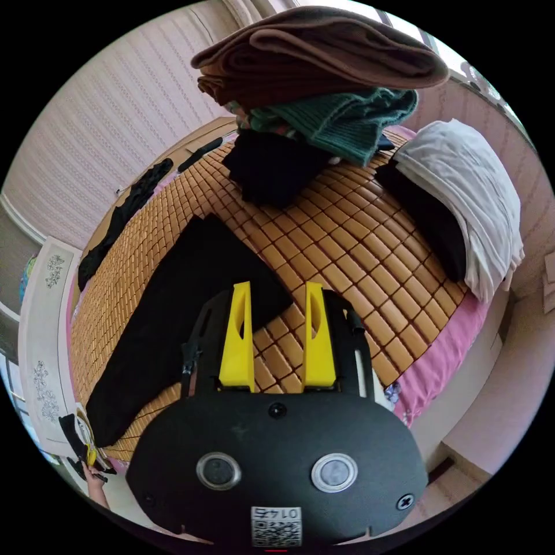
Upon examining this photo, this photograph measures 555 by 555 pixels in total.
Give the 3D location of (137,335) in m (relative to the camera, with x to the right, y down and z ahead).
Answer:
(-0.300, 0.107, 0.257)

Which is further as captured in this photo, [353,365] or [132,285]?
[132,285]

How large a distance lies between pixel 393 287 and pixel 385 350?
7.7 cm

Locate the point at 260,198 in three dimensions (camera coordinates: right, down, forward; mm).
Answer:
(-32, -152, 265)

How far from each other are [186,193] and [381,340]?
575mm

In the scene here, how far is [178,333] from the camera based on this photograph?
0.225 m

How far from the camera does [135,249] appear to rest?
0.390 meters

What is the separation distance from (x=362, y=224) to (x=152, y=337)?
1.339ft

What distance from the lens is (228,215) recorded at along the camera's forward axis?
0.299 m

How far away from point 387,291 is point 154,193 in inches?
34.50

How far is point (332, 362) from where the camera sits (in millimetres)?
64

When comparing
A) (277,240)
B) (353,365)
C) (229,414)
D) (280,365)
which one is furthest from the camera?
(277,240)

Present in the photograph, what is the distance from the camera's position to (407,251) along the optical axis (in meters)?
0.180

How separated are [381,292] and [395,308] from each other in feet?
0.087

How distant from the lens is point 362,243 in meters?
0.204

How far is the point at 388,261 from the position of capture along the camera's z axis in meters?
0.185

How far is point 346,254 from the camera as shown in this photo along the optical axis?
0.675 ft

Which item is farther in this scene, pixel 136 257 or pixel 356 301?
pixel 136 257

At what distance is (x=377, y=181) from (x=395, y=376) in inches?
12.38

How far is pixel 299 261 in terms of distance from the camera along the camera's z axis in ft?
0.721

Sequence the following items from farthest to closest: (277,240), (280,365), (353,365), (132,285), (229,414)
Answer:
(132,285) → (277,240) → (280,365) → (353,365) → (229,414)

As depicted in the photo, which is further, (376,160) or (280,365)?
(376,160)

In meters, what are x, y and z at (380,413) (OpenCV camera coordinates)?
(0.036, 0.045, 0.039)
